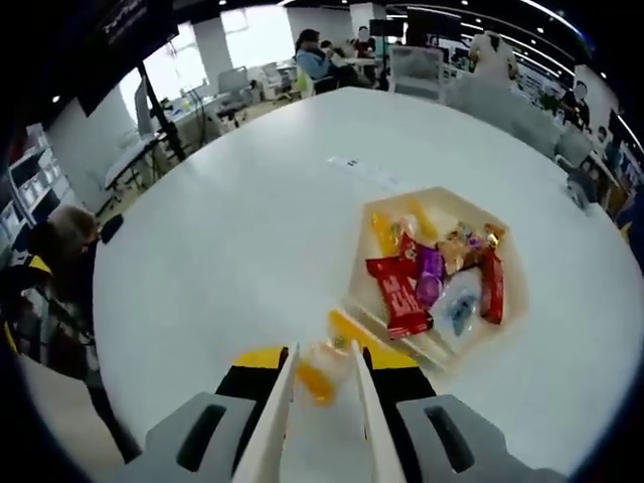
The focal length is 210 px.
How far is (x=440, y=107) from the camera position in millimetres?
564

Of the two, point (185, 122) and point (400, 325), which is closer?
point (400, 325)

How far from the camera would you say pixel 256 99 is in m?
3.591

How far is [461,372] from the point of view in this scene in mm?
144

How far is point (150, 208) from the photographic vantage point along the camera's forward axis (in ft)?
1.254

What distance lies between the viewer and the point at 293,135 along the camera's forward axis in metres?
0.460

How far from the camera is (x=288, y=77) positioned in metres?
3.109

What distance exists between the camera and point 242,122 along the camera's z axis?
2.925 m

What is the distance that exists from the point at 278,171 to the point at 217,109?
255.9 cm

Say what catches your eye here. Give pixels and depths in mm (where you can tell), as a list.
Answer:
- white table [221, 252]: 265 mm
- yellow-orange wrapped snack [318, 372]: 155 mm
- pale hexagonal tray [508, 332]

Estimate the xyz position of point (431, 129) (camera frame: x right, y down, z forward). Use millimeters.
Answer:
(268, -303, 432)

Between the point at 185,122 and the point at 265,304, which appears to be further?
the point at 185,122

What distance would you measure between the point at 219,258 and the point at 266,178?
17.1 centimetres

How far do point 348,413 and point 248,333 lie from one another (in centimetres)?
12.5

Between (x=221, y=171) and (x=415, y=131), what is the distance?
45.7 cm

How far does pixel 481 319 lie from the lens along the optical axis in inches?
6.31

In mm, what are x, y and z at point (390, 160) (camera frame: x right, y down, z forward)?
(117, -158, 347)

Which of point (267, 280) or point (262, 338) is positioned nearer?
point (262, 338)
